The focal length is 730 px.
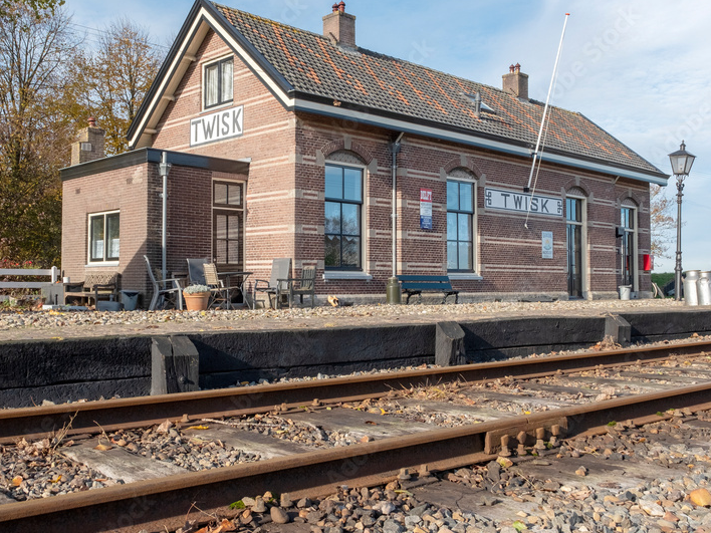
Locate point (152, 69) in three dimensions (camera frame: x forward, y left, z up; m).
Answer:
(33.02, 9.37, 9.08)

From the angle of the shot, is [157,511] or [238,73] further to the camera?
[238,73]

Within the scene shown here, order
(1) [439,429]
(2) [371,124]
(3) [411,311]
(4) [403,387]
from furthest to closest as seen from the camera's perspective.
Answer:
(2) [371,124], (3) [411,311], (4) [403,387], (1) [439,429]

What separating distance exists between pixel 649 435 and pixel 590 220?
20.9 m

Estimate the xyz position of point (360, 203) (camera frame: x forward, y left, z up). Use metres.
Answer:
(18.23, -0.10, 1.58)

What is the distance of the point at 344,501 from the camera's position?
366 cm

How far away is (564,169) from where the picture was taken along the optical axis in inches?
954

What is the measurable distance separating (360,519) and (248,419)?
2.31 metres

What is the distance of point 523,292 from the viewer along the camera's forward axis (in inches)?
881

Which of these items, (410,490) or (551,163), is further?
(551,163)

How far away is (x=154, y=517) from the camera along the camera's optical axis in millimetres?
3224

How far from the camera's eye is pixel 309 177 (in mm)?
17175

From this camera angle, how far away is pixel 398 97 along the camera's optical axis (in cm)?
1963

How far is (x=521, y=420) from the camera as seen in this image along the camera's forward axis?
489 centimetres

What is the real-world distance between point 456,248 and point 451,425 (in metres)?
15.3

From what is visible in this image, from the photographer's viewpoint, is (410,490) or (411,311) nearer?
(410,490)

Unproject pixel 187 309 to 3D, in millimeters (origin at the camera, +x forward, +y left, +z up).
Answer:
(15622, 3642, -934)

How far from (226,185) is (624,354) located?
11.3 metres

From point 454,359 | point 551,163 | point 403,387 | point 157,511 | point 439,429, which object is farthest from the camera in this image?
point 551,163

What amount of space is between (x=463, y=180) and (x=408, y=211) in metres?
2.59

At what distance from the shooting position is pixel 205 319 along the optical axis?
1148 centimetres

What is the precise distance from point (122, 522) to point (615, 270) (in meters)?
25.5

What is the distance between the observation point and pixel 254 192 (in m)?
17.9
